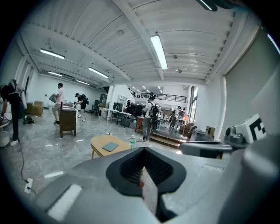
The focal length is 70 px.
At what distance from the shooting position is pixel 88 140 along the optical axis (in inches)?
54.97

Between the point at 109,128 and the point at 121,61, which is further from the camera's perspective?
the point at 109,128

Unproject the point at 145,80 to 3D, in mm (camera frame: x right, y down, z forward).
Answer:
(209, -1679, 3145)

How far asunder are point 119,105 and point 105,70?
7.475 feet

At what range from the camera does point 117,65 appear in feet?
7.903

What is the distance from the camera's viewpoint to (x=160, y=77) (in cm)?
279.7

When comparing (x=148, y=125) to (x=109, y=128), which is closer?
(x=148, y=125)

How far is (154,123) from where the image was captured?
2.277m

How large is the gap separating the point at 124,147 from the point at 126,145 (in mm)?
72

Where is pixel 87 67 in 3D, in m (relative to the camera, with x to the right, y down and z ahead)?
(-2.884, -2.444, 2.467)

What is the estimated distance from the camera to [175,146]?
76.88 inches

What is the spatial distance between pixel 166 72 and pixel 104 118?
4526 millimetres

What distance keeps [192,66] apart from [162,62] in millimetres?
1082

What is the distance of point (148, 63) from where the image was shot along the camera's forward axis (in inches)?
81.99

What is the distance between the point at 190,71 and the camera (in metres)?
1.786

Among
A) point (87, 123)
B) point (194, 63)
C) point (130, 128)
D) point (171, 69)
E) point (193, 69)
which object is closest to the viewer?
point (194, 63)

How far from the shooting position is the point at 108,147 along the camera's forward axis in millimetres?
789
